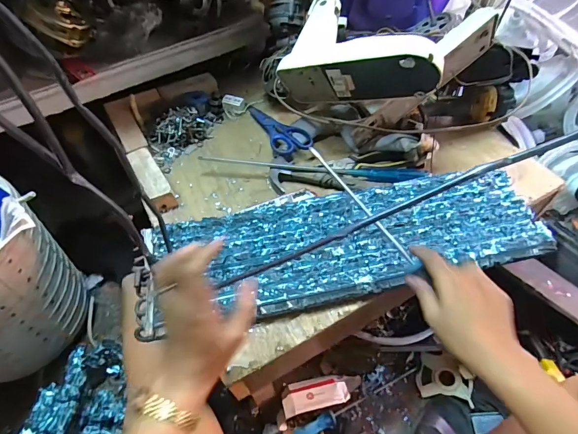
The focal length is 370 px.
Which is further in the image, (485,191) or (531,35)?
(531,35)

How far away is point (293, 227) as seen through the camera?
1.808 ft

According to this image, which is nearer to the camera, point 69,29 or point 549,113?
point 69,29

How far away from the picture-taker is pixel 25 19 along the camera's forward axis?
1.952 ft

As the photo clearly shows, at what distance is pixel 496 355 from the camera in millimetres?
335

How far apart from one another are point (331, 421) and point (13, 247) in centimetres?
61.6

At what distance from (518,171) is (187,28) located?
2.208 ft

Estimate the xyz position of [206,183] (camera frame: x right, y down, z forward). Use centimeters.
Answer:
(-14.3, -5.8, 63.6)

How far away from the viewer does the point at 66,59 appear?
2.166 ft

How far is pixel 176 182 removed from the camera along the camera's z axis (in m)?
0.64

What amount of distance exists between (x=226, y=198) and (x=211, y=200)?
2.6cm

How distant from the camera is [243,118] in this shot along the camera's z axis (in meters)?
0.73

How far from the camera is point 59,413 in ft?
2.09

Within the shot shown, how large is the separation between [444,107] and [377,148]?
0.16 metres

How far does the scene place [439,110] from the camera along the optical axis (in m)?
0.69

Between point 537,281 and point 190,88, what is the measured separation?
2.407 feet

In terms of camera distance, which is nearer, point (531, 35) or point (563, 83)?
point (563, 83)

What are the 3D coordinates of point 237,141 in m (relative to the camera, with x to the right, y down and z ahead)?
(-0.099, -0.145, 0.699)

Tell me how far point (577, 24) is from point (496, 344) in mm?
750

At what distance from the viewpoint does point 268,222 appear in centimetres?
55.6

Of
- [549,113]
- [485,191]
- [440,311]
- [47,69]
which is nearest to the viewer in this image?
[440,311]

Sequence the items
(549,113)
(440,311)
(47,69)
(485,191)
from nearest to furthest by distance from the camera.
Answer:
(440,311) < (485,191) < (47,69) < (549,113)

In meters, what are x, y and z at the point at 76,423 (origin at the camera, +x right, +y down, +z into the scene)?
(-0.392, 0.379, 0.673)
